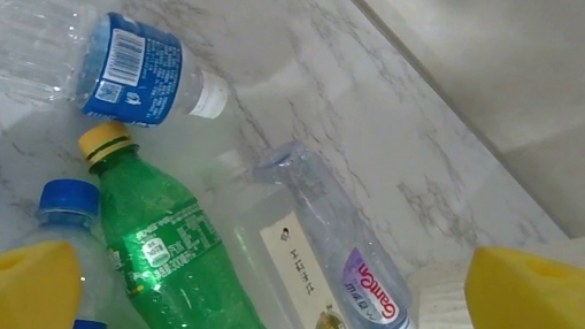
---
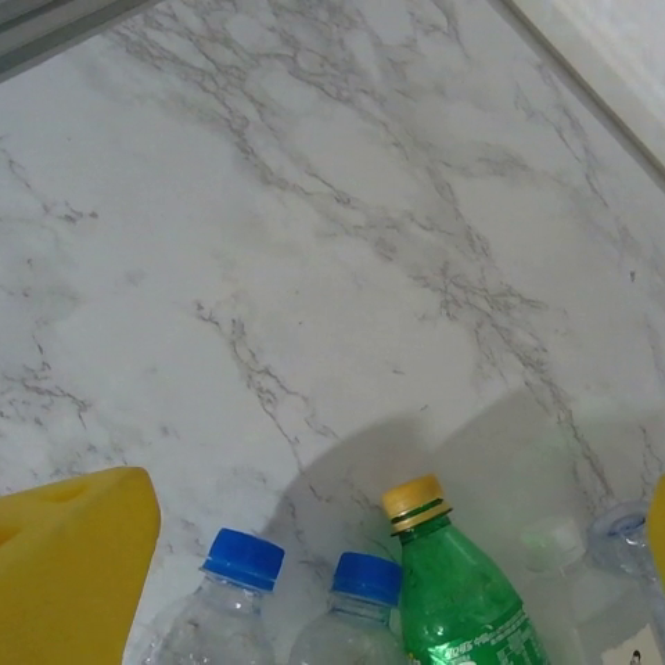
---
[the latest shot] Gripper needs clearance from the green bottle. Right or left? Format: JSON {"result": "left"}
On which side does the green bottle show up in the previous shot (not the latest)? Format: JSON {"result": "left"}
